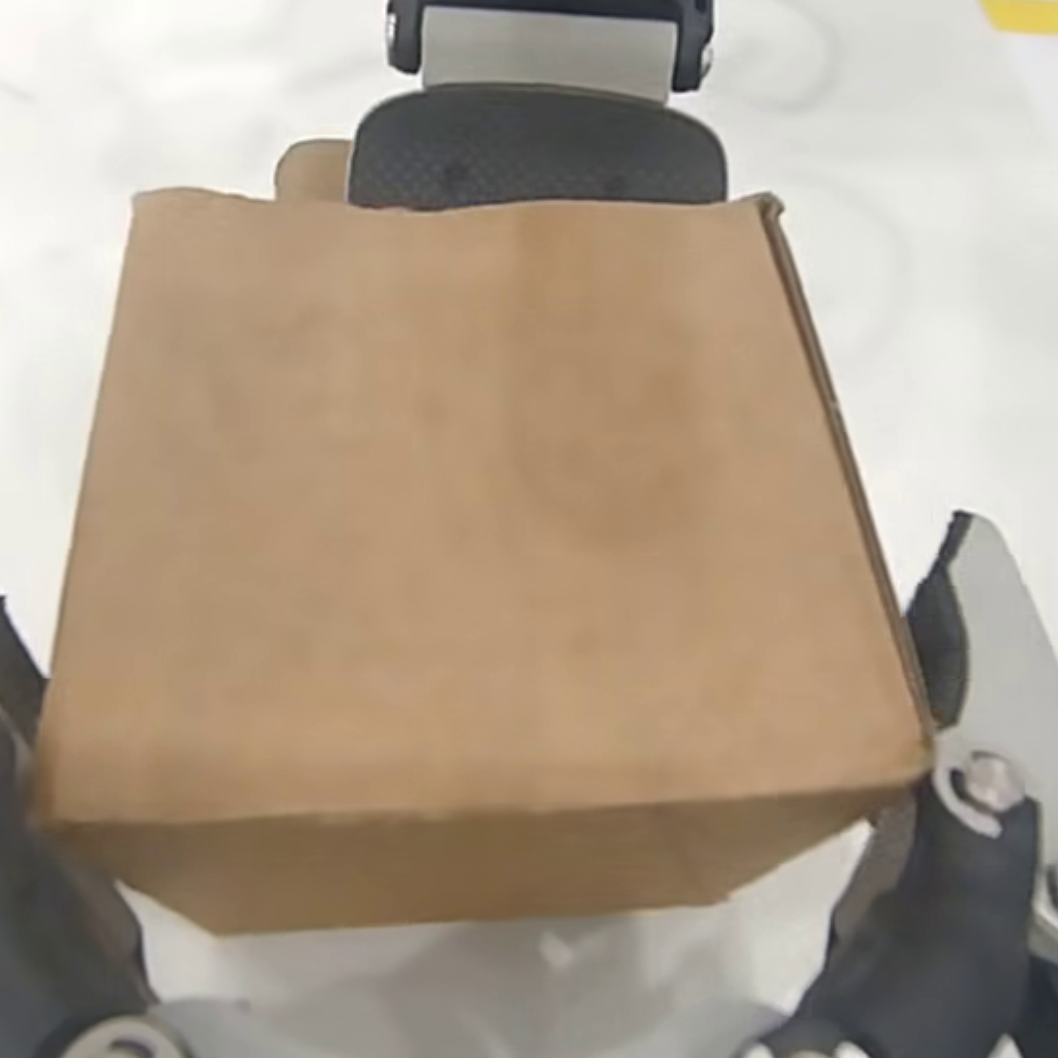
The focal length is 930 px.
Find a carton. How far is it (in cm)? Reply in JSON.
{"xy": [475, 529], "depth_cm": 9.7}
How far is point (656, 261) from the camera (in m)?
0.119
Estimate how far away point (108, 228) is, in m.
0.229
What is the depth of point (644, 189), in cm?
13.7
